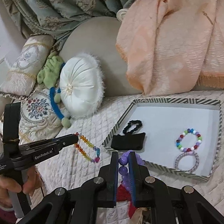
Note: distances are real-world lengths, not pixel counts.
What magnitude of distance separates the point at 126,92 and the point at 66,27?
0.633 m

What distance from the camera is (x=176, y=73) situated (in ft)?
1.285

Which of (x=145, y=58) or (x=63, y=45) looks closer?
(x=145, y=58)

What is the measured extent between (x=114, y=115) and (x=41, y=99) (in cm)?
61.6

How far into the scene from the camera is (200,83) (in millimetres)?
351

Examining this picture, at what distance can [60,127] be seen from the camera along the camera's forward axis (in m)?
0.808

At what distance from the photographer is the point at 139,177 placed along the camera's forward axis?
0.078 m

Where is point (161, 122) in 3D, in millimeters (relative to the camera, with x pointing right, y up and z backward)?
(154, -32, -372)

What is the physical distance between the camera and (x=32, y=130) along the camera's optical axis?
0.712 meters

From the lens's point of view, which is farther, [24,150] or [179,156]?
[179,156]

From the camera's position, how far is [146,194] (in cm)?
6.4

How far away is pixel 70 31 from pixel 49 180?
3.060 feet

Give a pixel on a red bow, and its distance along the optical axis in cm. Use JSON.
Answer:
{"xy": [125, 195], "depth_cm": 23.5}

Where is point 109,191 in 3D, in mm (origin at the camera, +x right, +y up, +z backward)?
(-2, -50, -68)

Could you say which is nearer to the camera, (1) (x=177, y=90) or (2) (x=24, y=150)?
(2) (x=24, y=150)

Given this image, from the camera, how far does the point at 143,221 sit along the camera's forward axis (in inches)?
6.34

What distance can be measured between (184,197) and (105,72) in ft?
2.263

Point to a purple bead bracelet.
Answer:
(124,170)

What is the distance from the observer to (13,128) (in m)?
0.147
